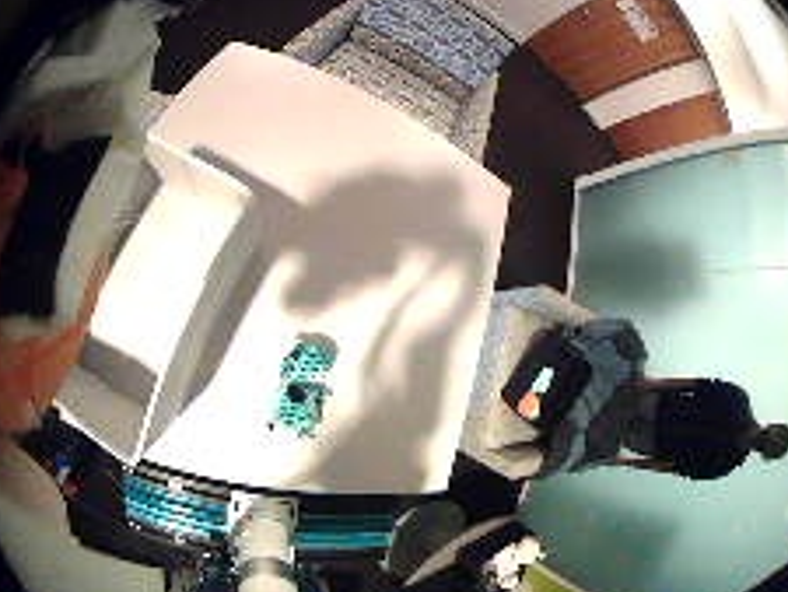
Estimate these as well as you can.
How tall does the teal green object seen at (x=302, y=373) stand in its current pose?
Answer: The teal green object seen at (x=302, y=373) rises 0.091 meters from the table.
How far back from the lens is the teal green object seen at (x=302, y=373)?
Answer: In this image, the depth of the teal green object seen at (x=302, y=373) is roughly 0.346 meters.
